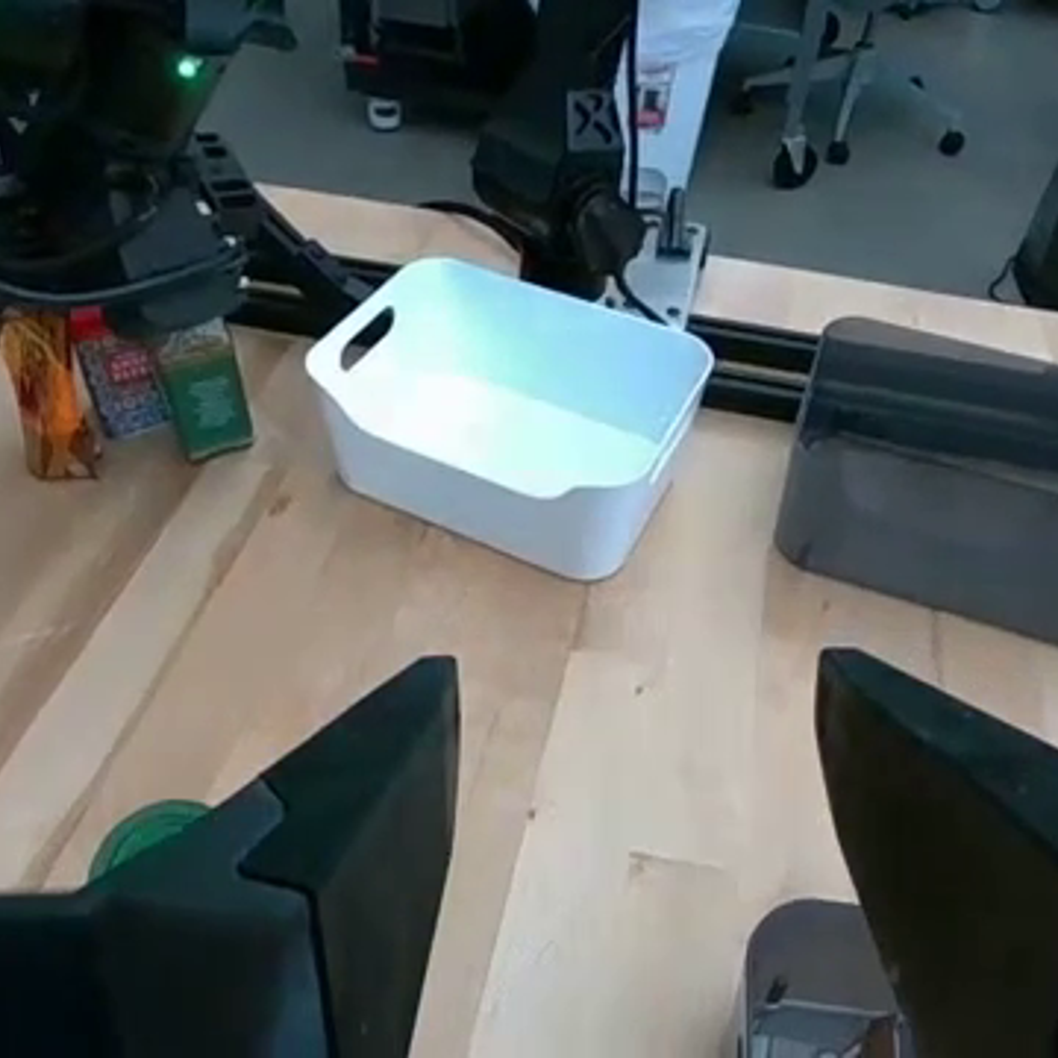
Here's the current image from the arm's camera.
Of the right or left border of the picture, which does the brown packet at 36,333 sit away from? right
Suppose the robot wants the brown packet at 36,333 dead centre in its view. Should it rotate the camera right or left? left
